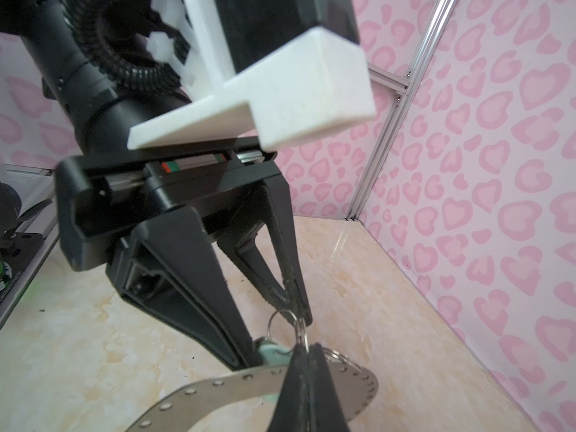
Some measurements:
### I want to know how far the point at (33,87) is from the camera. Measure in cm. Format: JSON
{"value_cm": 49.5}

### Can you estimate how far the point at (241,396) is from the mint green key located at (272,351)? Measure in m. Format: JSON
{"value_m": 0.023}

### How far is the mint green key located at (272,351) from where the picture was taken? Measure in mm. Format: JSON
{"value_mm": 111}

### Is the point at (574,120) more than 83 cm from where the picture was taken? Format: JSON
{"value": false}

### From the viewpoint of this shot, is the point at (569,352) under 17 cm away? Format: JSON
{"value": false}

